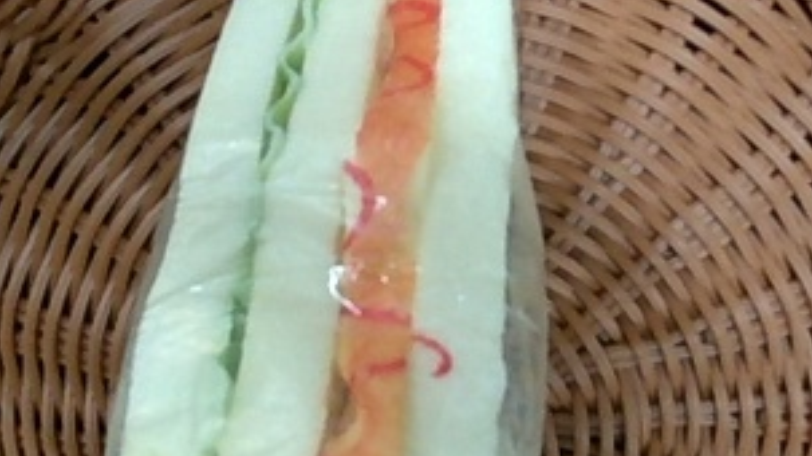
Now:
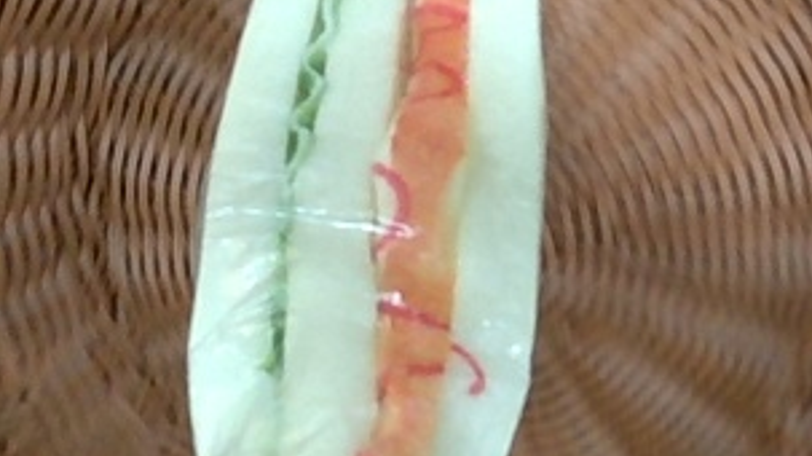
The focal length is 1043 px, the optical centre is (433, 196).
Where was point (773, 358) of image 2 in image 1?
out of view
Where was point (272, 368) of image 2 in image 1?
moved
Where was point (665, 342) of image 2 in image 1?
out of view
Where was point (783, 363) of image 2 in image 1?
out of view
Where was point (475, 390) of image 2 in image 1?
moved
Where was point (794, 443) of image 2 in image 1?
out of view
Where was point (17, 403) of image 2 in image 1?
out of view
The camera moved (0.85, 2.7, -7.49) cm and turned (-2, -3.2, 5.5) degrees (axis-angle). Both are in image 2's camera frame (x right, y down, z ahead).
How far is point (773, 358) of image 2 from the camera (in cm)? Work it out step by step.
Match in image 1: out of view, so can't triangulate
Estimated depth ≈ 29.4 cm
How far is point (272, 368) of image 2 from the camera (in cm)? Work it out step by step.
Match in image 1: it moved, so can't triangulate
Estimated depth ≈ 13.2 cm
